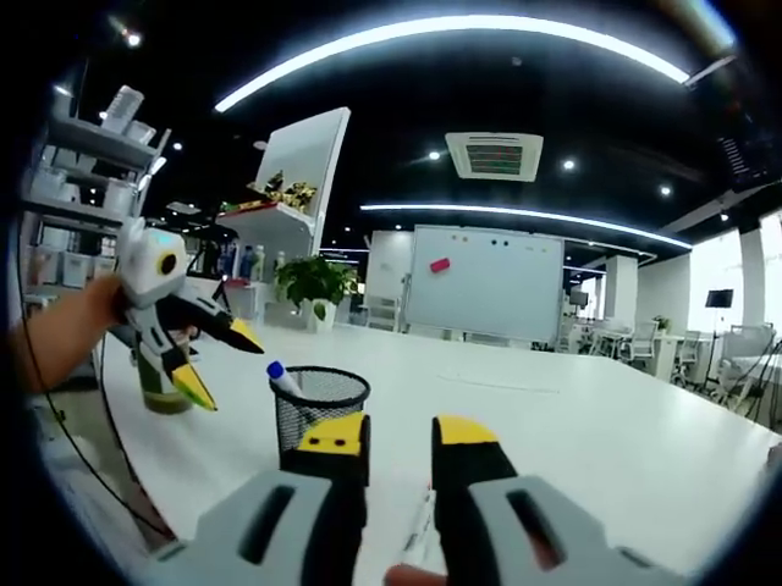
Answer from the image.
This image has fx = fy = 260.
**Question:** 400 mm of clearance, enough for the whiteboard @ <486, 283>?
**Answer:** No

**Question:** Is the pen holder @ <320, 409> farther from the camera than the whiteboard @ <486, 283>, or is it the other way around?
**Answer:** The whiteboard

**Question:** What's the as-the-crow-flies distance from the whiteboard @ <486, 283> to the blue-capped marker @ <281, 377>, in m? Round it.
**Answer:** ~1.33 m

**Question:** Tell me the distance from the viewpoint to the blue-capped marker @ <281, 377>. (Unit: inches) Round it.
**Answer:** ~7 in

